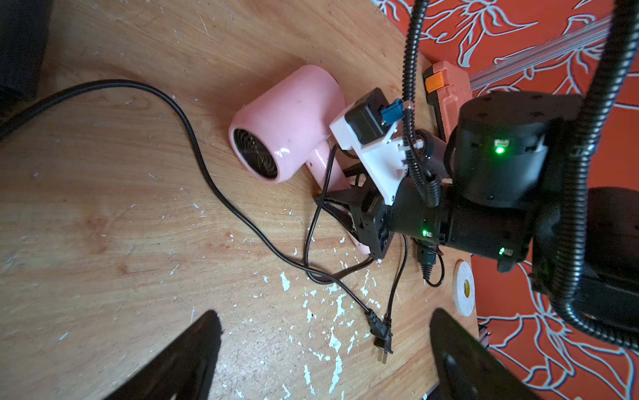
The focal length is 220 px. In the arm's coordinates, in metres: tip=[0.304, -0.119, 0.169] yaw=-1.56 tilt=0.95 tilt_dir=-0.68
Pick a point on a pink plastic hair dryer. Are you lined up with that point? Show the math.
Pink plastic hair dryer: at (290, 114)
Spot straight below the gripper: (215, 279)
Error right in the picture ≈ 0.029 m
Error up in the picture ≈ 0.135 m
Picture right, in the arm's axes = (cos(yaw), sin(yaw)) = (cos(-1.56), sin(-1.56)) = (0.011, -1.000)
Picture up, in the arm's axes = (-sin(yaw), cos(yaw)) = (1.000, 0.011)
Move = error right × picture right + error up × picture up = 0.029 × (0.011, -1.000) + 0.135 × (1.000, 0.011) = (0.135, -0.028) m
Target = tip + move = (0.304, -0.119) + (0.135, -0.028) = (0.439, -0.147) m
Length of the move = √(0.135² + (-0.028)²) = 0.138 m
Lined up (within 0.02 m)? 0.138 ≥ 0.02, so no
